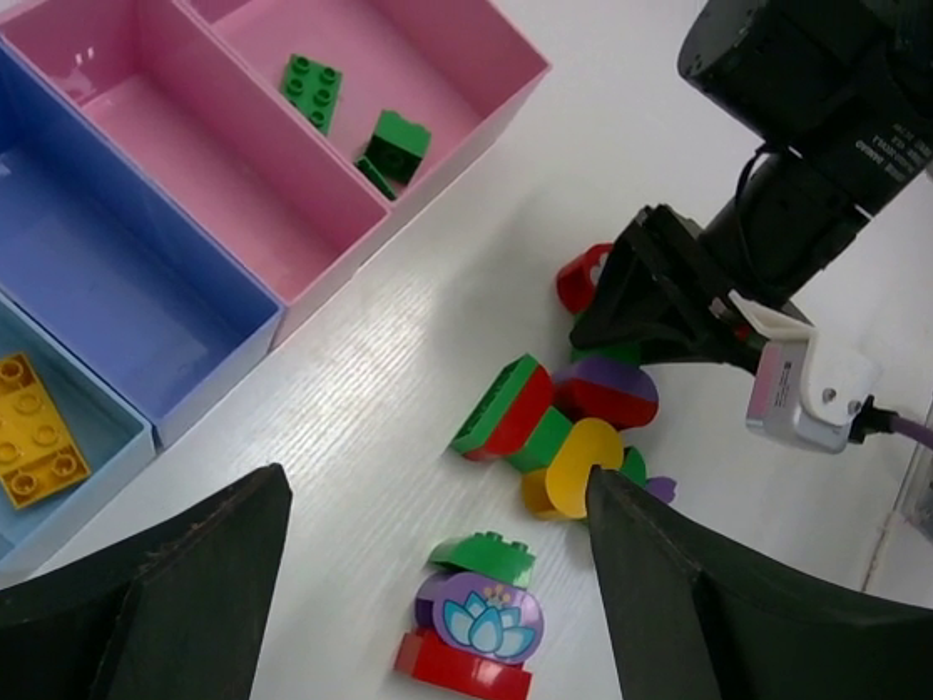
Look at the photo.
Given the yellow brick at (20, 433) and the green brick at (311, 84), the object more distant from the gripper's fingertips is the green brick.
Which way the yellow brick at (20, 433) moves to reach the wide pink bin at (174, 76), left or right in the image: right.
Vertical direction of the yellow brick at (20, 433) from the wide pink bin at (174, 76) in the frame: down
